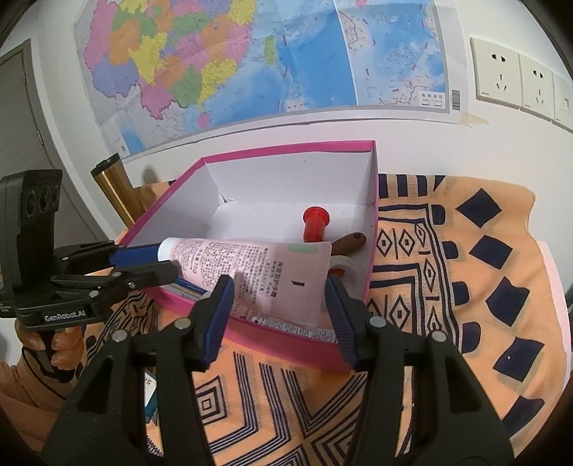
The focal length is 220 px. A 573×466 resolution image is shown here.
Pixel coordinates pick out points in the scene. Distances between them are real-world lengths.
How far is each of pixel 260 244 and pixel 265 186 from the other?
232 millimetres

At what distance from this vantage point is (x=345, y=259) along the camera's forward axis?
0.744 feet

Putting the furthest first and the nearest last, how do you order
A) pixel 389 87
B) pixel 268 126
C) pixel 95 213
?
pixel 95 213 > pixel 268 126 > pixel 389 87

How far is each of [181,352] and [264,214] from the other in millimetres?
309

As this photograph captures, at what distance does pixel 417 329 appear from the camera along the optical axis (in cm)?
16.2

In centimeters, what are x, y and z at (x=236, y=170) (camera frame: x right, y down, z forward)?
(-7.0, -9.1, 35.8)

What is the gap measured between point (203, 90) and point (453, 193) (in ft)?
1.417

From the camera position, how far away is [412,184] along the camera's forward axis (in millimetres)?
259

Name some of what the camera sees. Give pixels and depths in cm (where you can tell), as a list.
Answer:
- orange patterned cloth (465, 269)
- golden cylinder (116, 189): 39.8 cm
- coloured map (250, 53): 25.1 cm

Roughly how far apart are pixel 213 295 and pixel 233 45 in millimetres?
343

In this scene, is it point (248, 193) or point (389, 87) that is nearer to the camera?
point (389, 87)

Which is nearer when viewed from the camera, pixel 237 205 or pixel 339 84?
pixel 339 84

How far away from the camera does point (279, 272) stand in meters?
0.126

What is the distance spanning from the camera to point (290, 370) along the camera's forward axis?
0.585 ft

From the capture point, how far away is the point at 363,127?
10.62 inches

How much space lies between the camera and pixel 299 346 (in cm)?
12.0

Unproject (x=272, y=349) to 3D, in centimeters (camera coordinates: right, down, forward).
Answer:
(-0.5, 10.3, 16.2)

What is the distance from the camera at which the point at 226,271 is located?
0.462 ft
